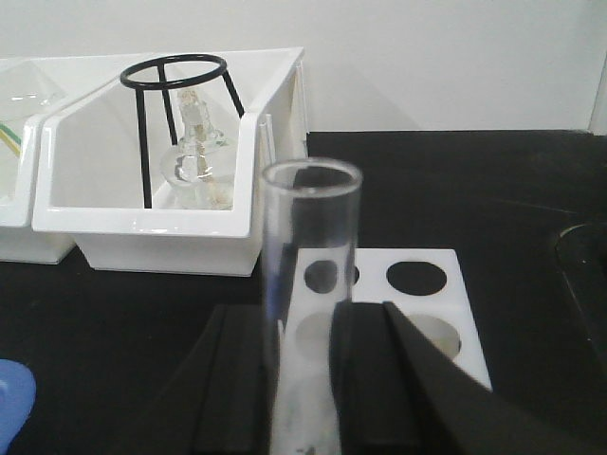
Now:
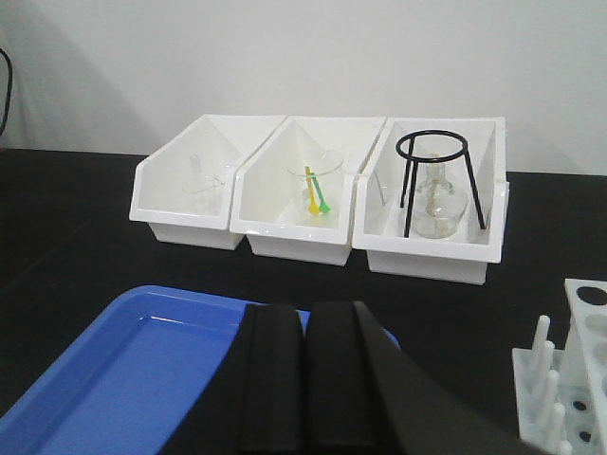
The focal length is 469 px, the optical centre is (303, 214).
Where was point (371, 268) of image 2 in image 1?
[92, 264]
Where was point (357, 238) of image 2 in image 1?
[39, 214]
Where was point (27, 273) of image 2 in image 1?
out of view
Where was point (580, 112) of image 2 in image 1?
[404, 43]
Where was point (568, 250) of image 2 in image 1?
[380, 219]
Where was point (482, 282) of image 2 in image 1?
[248, 271]
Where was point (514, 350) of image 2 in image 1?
hidden
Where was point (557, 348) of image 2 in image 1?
hidden
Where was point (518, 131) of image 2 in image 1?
[335, 74]
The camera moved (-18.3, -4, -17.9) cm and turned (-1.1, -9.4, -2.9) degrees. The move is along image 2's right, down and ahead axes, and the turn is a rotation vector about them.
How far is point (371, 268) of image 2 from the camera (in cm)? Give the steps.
Match in image 1: (92, 264)
Lens distortion: small
Corrected for the turn = (92, 264) rotated by (1.1, 9.4, 2.9) degrees = (177, 244)
Disparity in x = 177 - 371 = -194 px
Pixels from centre = 177 - 303 = -126 px
Depth = (focal length * move right - pixels from centre * move ahead) / disparity = (469 * (-18.3) - (-126) * (-17.9)) / (-194) = (-8582.7 - 2255.4) / (-194) = -10838.1 / (-194) = 55.9 cm
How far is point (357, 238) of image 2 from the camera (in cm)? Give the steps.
Match in image 1: (39, 214)
Lens distortion: small
Corrected for the turn = (39, 214) rotated by (1.1, 9.4, 2.9) degrees = (133, 195)
Disparity in x = 133 - 357 = -224 px
Pixels from centre = 133 - 303 = -170 px
Depth = (focal length * move right - pixels from centre * move ahead) / disparity = (469 * (-18.3) - (-170) * (-17.9)) / (-224) = (-8582.7 - 3043) / (-224) = -11625.7 / (-224) = 51.9 cm
